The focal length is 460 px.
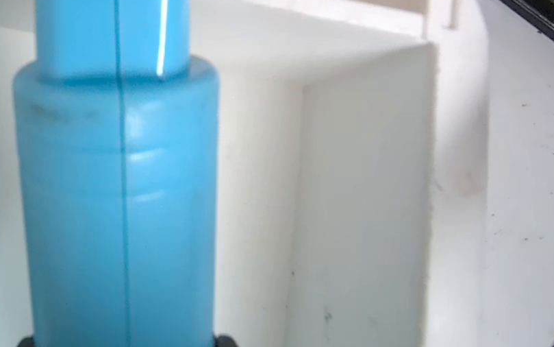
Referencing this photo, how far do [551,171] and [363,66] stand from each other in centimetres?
31.0

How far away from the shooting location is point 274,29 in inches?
4.89

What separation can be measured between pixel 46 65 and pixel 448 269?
0.113 metres

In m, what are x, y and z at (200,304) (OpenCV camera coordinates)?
(-0.013, 0.020, 0.080)

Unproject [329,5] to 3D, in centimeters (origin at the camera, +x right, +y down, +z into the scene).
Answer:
(1.2, -3.8, 11.6)

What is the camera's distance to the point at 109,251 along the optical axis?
66 mm

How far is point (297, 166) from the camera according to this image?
17.7 centimetres

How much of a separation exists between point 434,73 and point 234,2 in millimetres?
56

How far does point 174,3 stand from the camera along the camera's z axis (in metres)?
0.062

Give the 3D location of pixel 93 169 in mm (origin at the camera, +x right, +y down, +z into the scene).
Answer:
(-26, 0, 62)

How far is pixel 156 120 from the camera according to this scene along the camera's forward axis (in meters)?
0.063

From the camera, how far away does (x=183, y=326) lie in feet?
0.252

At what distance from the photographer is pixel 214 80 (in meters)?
0.070

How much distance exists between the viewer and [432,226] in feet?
0.447

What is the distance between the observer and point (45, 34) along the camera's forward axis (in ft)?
0.191
